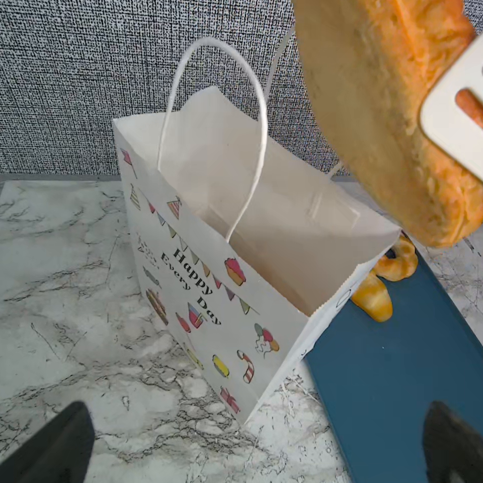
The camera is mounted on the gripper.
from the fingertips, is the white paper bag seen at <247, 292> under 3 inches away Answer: No
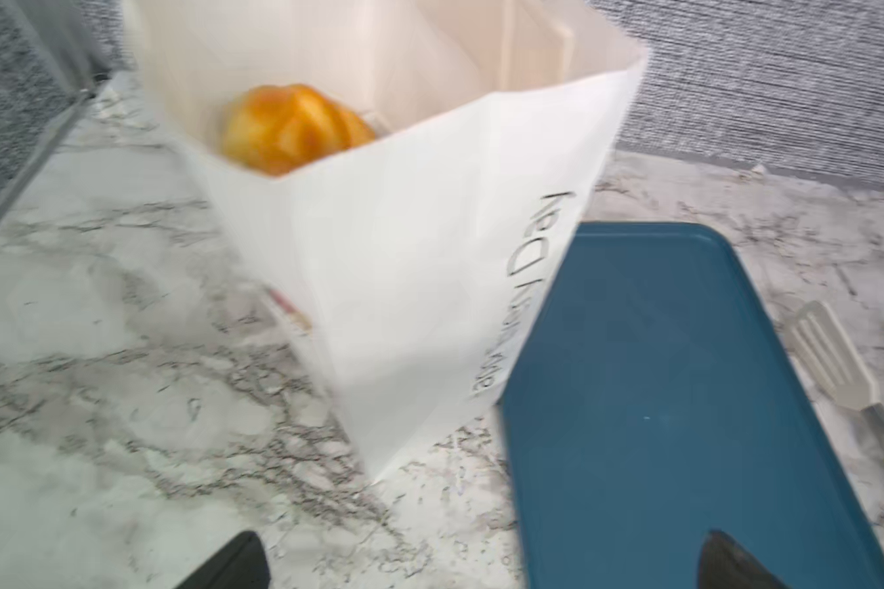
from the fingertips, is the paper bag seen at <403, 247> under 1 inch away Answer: No
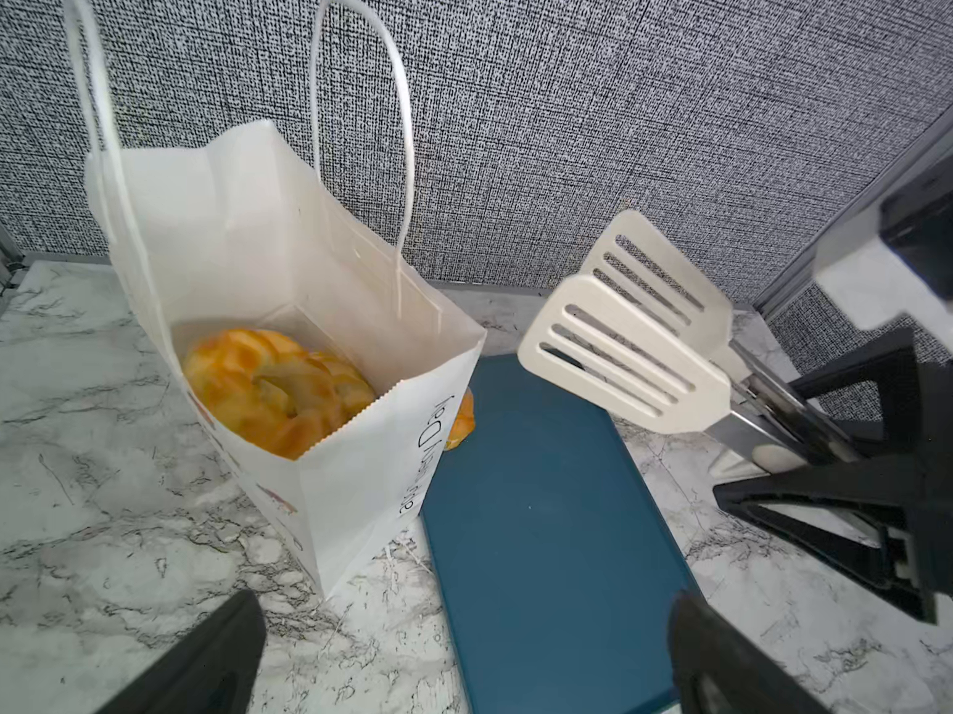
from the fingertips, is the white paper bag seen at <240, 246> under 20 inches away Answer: Yes
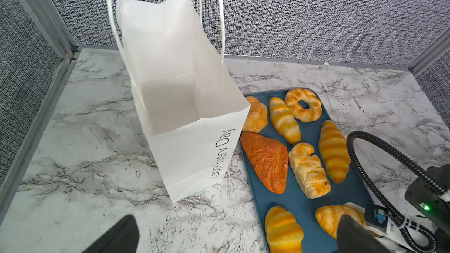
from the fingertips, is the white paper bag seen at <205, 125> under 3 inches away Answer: No
